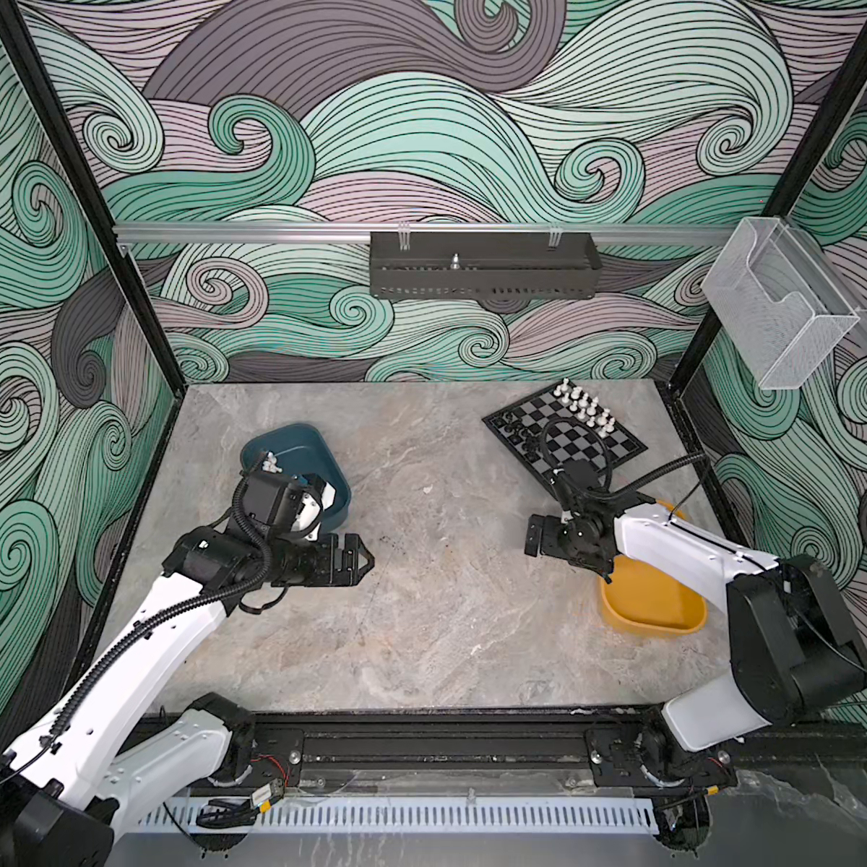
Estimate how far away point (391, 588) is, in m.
0.919
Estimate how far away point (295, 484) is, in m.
0.602
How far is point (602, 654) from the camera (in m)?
0.850
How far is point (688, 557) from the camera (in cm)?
54.5
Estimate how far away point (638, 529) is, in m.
0.616
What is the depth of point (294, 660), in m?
0.836
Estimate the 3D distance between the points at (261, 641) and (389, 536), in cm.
28.4
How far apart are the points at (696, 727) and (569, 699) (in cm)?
23.8
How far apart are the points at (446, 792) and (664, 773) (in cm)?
28.5
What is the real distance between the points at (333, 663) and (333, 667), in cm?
0.6
